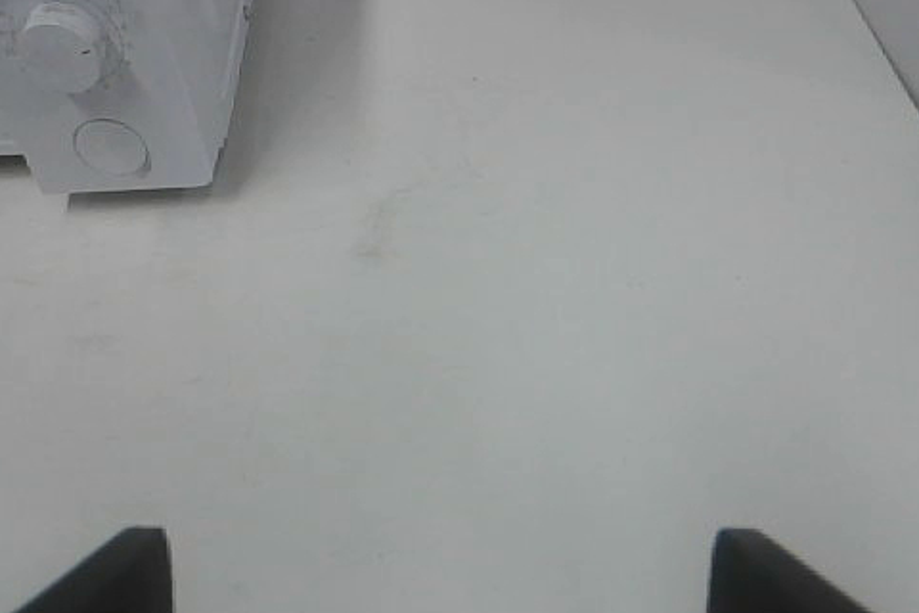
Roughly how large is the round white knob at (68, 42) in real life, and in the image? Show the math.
Real size: about 4.0 cm
Edges: (34, 77), (95, 16)
Apparent size = sqrt((95 - 34)^2 + (77 - 16)^2) = 86 px
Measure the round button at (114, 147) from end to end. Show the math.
Real size: about 3.6 cm
Edges: (75, 147), (146, 147)
Apparent size = 146 - 75 = 71 px
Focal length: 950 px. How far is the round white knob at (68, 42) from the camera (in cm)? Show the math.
Depth = focal length * real size / apparent size = 950 * 4.0 / 86 = 44.2 cm
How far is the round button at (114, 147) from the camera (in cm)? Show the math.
Depth = focal length * real size / apparent size = 950 * 3.6 / 71 = 48.2 cm
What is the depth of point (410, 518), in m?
0.397
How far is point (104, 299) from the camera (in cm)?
48.8
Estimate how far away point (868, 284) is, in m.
0.472
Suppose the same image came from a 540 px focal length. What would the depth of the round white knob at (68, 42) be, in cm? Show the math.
Depth = focal length * real size / apparent size = 540 * 4.0 / 86 = 25.1 cm
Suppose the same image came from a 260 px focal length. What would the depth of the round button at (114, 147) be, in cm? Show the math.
Depth = focal length * real size / apparent size = 260 * 3.6 / 71 = 13.2 cm
